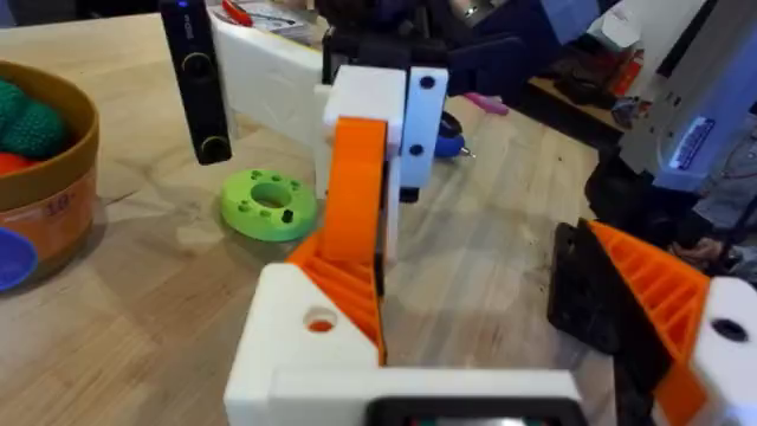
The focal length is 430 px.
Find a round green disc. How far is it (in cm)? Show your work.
Location: (269, 206)
Edges: (221, 205), (316, 205)
Size in pixels = 316 − 221 = 95 px
True size ≈ 8.5 cm
Depth = focal length × true size ÷ size in pixels = 430 × 8.5 ÷ 95 = 38.5 cm
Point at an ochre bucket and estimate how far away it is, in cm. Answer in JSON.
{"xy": [49, 193], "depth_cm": 24.3}
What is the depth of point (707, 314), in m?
0.110
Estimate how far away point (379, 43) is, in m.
0.209
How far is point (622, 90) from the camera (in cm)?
194.6
